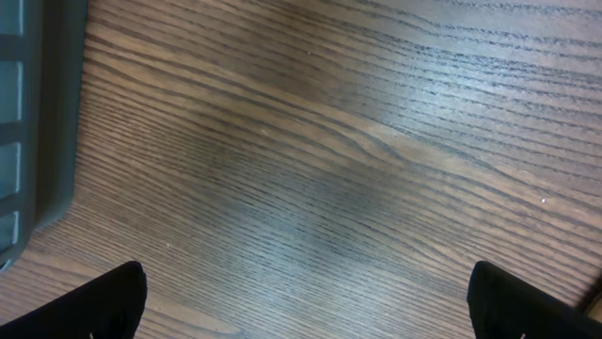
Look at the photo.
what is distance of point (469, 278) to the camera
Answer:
8.7 cm.
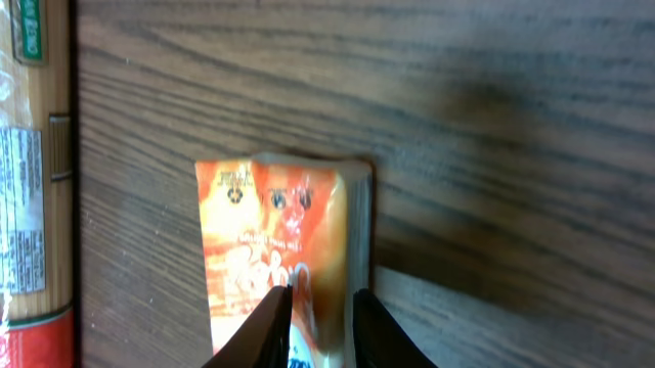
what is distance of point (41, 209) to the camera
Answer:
15.3 cm.
